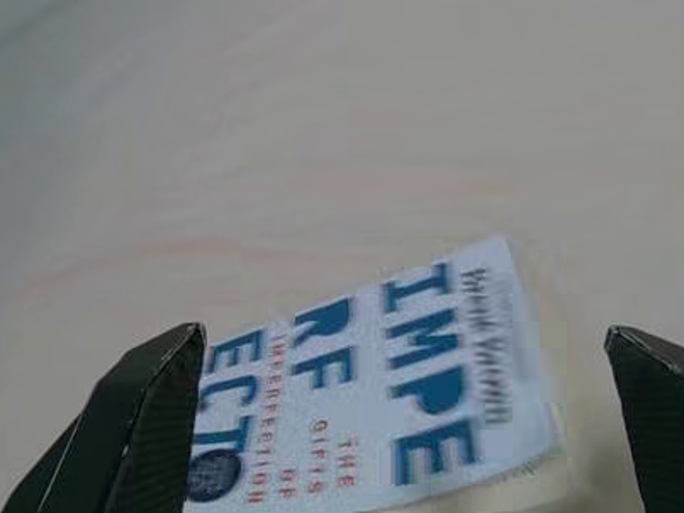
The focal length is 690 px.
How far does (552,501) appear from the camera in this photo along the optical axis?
0.308 meters

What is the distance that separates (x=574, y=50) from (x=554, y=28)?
0.030 meters

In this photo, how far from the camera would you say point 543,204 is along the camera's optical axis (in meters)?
0.396

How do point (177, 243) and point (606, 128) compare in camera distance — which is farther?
point (177, 243)

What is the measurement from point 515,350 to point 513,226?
0.336ft

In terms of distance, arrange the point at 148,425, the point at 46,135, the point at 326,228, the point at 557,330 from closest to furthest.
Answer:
the point at 148,425, the point at 557,330, the point at 326,228, the point at 46,135

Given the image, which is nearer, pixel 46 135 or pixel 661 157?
pixel 661 157

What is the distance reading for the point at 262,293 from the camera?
19.02 inches

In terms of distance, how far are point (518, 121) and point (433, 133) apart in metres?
0.062

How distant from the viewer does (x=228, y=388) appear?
40.1 cm

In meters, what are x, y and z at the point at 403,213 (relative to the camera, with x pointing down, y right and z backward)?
(-0.028, 0.040, -0.450)

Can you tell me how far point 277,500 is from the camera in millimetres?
326

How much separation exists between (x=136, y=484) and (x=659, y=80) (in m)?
0.409

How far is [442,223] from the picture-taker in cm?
42.7

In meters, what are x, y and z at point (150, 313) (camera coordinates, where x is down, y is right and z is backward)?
(0.046, -0.153, -0.548)

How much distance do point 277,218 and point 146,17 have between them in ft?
1.526

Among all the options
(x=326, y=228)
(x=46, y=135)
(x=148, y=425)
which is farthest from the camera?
(x=46, y=135)

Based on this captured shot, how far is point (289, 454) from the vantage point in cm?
34.2

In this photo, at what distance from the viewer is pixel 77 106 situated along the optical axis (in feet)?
2.749

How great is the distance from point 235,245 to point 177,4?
1.412 feet

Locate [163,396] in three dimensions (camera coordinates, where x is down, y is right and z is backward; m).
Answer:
(0.018, -0.023, -0.090)

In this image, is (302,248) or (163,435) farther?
(302,248)

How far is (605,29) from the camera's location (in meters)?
0.446
